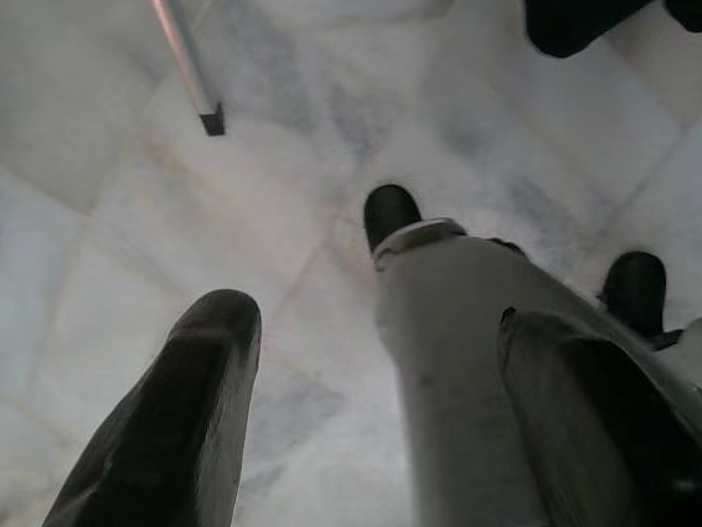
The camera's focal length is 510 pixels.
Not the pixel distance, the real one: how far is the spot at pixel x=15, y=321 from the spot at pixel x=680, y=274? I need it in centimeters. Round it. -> That's roughly 79 cm.
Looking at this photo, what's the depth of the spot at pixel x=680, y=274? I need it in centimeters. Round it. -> 58 cm.
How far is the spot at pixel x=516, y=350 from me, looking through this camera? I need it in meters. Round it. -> It's about 0.10 m away.
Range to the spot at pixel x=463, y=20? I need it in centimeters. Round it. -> I'd estimate 54 cm.
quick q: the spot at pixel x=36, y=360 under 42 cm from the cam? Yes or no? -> no
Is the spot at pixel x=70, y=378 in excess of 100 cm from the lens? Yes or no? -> no
